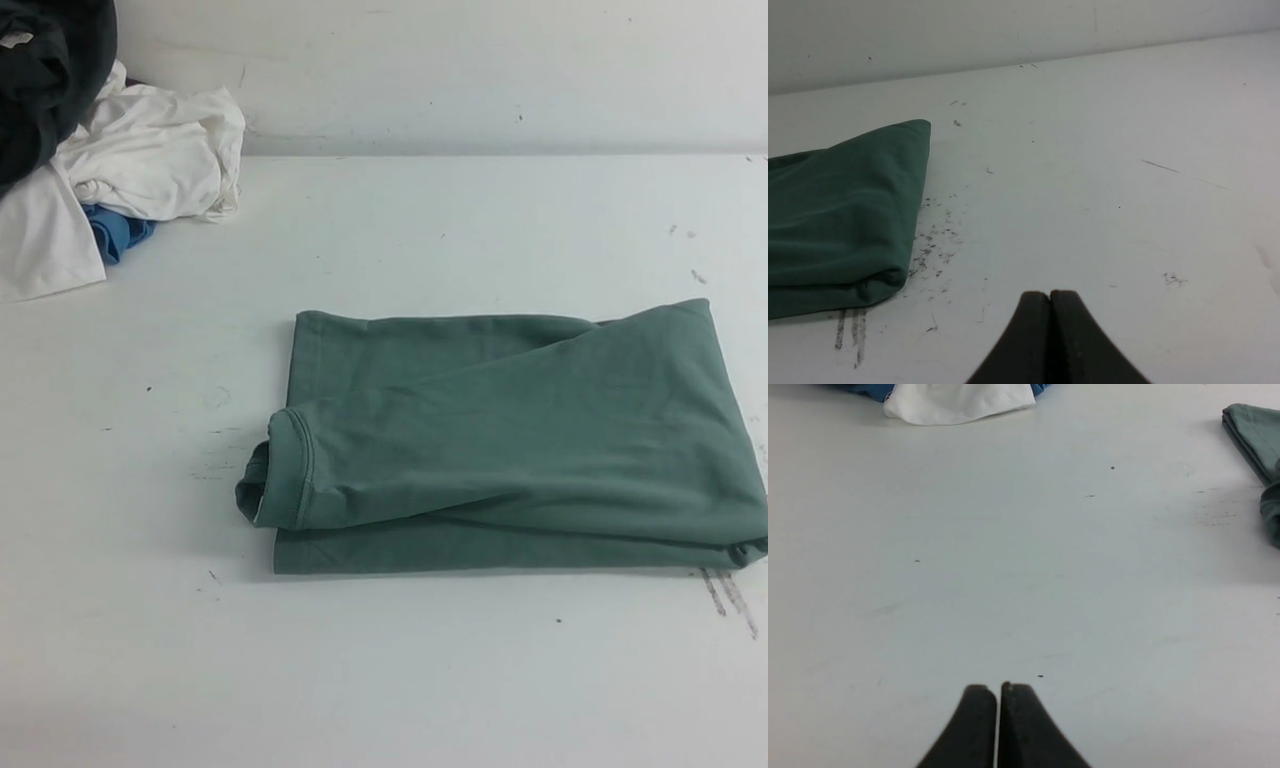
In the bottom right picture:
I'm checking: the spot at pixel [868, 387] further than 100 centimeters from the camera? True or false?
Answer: false
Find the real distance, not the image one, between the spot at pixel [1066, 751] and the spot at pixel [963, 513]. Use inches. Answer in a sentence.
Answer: Measured point to point, the spot at pixel [1066, 751] and the spot at pixel [963, 513] are 13.3 inches apart.
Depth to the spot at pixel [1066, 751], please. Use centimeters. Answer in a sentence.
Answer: Looking through the camera, the spot at pixel [1066, 751] is about 8.8 centimeters away.
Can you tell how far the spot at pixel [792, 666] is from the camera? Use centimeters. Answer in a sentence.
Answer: The spot at pixel [792, 666] lies at roughly 29.6 centimeters from the camera.
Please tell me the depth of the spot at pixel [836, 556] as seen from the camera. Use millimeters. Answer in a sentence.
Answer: In this image, the depth of the spot at pixel [836, 556] is roughly 374 millimeters.
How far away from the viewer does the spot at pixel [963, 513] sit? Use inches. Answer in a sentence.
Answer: The camera is separated from the spot at pixel [963, 513] by 16.3 inches.
